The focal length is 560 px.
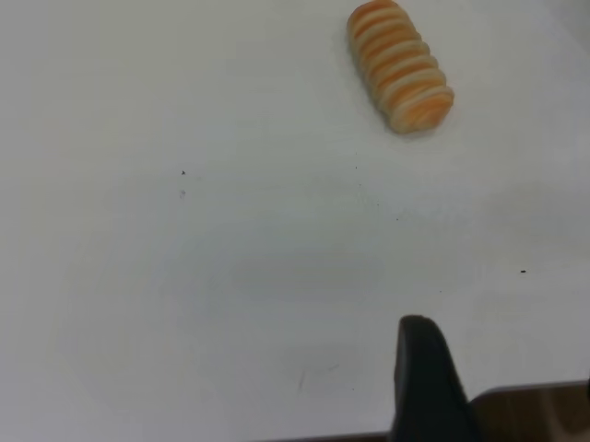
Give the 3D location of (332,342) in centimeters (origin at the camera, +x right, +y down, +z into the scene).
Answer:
(2.4, 8.9, 43.7)

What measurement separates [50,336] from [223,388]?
0.465 feet

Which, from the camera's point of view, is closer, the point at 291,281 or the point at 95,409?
the point at 95,409

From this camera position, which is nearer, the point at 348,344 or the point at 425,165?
the point at 348,344

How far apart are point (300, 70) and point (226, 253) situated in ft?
0.69

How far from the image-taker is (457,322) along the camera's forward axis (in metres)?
0.44

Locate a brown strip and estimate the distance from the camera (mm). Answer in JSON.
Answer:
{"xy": [544, 410], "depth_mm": 411}

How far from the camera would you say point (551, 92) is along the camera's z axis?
1.791ft

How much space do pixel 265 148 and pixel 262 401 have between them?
0.741 ft

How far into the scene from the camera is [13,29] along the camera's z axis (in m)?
0.59

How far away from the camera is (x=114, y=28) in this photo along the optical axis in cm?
58.6

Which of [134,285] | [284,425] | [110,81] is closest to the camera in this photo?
[284,425]

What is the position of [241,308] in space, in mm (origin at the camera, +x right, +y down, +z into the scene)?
(-48, 65, 449)

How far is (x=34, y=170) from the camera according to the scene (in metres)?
0.51

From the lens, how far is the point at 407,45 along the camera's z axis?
518mm

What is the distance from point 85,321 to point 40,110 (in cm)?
22.1

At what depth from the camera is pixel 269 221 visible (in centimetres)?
48.5

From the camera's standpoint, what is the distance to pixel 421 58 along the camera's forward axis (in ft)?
1.68
